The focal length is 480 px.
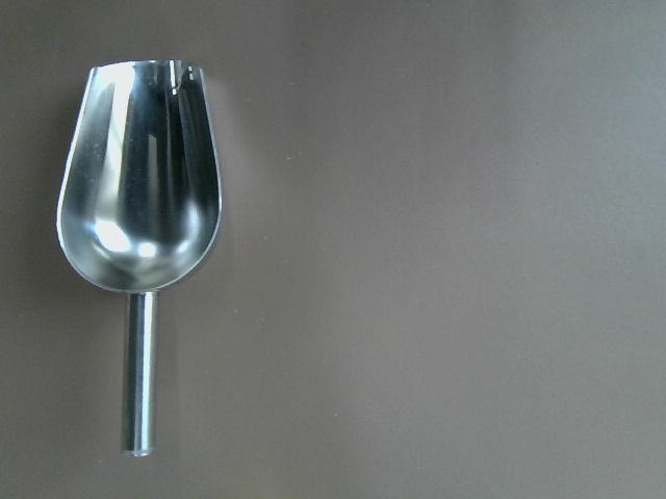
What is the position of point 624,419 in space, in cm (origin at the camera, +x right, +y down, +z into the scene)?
(20.5, 12.1, 33.8)

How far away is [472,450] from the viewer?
1.117ft

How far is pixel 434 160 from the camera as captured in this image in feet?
1.058

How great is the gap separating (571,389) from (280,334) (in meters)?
0.208

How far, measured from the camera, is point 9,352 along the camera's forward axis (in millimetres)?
349

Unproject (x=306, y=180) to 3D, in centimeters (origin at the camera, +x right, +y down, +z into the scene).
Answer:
(-1.9, -4.6, 32.7)

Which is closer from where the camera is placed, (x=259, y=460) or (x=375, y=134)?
(x=375, y=134)

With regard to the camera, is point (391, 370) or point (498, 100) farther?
point (391, 370)

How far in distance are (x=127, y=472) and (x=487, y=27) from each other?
400 mm

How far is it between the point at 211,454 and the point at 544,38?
366 millimetres

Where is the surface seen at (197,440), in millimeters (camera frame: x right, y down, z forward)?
(-99, 139, 347)

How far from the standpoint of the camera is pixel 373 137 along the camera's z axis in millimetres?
323

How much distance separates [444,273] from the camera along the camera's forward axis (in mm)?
330

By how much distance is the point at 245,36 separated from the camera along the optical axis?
1.051 ft

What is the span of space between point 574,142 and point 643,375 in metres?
0.169

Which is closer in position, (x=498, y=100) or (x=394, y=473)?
(x=498, y=100)

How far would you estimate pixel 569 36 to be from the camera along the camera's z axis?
0.312m

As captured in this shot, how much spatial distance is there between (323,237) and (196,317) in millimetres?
107

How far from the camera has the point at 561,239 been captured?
0.327 metres

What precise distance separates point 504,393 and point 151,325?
25.1 centimetres

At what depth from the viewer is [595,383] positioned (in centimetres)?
33.6
